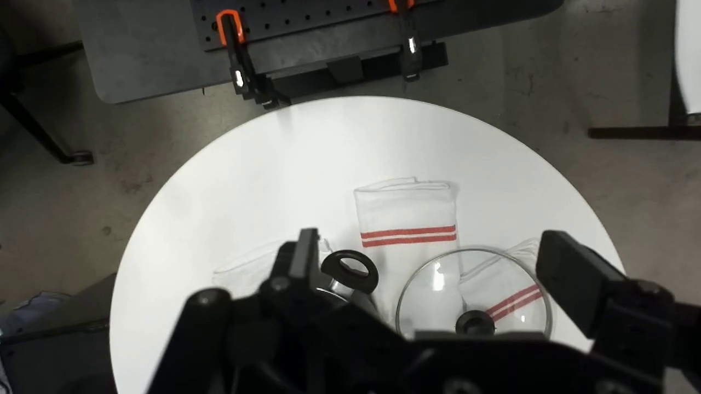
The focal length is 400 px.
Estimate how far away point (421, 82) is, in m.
1.355
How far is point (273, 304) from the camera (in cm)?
10.8
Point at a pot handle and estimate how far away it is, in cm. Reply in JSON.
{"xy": [363, 280], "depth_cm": 57.0}
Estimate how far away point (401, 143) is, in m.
0.651
